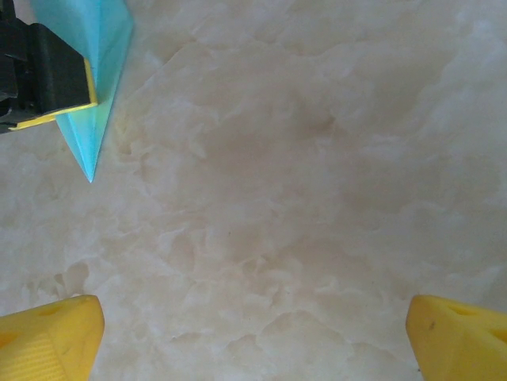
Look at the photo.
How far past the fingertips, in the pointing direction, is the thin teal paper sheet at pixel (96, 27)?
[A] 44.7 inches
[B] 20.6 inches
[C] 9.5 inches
C
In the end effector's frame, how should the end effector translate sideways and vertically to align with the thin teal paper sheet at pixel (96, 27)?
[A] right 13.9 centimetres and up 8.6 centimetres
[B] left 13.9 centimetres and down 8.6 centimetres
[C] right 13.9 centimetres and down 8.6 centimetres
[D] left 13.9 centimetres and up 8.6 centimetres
D
